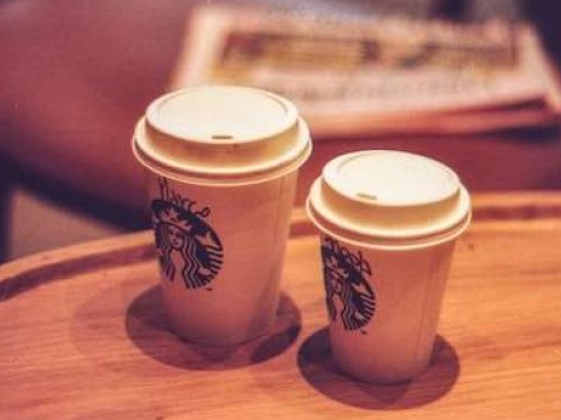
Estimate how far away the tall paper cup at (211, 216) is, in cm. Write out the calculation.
Endpoints: (221, 85), (221, 346)
Actual size ≈ 15.9 cm
Size in pixels = 346 - 85 = 261 px
Focal length ≈ 1010 px
Distance = focal length × actual size / size in pixels = 1010 × 15.9 / 261 = 61.5 cm
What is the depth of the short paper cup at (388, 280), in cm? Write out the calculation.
Endpoints: (388, 150), (388, 383)
Actual size ≈ 13.7 cm
Size in pixels = 383 - 150 = 233 px
Distance = focal length × actual size / size in pixels = 1010 × 13.7 / 233 = 59.4 cm
